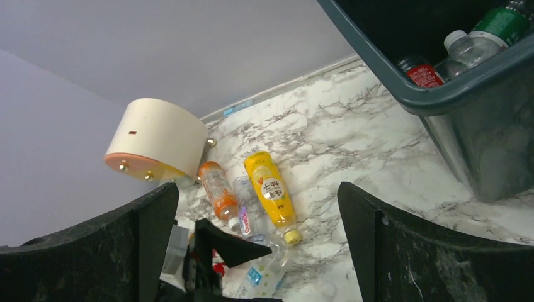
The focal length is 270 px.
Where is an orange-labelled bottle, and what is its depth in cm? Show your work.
Location: (216, 184)
Edge pixels: (210, 201), (232, 191)
Apparent span = √((232 - 210)² + (201 - 191)²) = 24 px
Real span ≈ 5.8 cm
Distance from the camera = focal length × real span / apparent span = 270 × 5.8 / 24 = 65.2 cm
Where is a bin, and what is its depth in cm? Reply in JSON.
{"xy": [473, 111], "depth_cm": 17.7}
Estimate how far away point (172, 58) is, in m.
0.728
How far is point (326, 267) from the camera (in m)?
0.491
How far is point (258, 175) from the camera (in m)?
0.595
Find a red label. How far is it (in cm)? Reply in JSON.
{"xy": [421, 73], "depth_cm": 39.8}
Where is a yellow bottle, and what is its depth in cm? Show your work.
Location: (262, 171)
Edge pixels: (253, 154), (297, 242)
Apparent span = √((297 - 253)² + (242 - 154)²) = 98 px
Real span ≈ 21.6 cm
Distance from the camera = focal length × real span / apparent span = 270 × 21.6 / 98 = 59.5 cm
